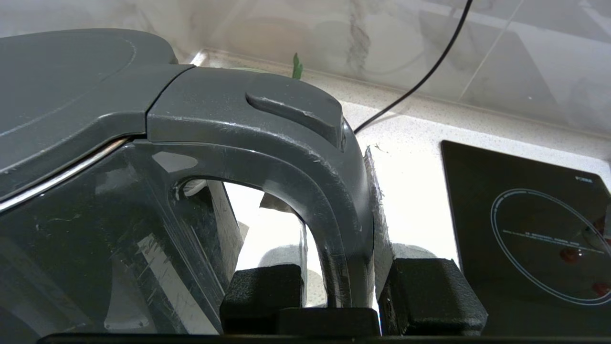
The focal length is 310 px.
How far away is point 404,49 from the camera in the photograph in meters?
0.543

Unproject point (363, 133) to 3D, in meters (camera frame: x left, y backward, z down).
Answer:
(-0.108, -0.570, -0.083)

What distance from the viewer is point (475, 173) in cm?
54.4

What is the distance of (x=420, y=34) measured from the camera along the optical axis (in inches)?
20.37

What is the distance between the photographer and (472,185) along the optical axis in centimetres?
52.6

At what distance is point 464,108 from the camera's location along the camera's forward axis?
0.607 meters

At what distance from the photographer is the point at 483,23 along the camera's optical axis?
489 mm

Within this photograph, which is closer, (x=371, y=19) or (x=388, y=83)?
(x=371, y=19)

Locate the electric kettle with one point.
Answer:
(119, 200)

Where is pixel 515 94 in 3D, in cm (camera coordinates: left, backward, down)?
(-39.4, -57.2, -15.6)

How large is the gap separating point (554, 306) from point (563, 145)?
0.362m

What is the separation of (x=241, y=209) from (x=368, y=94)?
1.163ft

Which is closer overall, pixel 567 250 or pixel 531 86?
pixel 567 250

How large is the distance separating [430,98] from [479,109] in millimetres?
101

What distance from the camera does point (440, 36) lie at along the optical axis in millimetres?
515

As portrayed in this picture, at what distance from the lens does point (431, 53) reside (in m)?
0.539

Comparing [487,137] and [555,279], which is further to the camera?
[487,137]

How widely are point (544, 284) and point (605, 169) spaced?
352mm
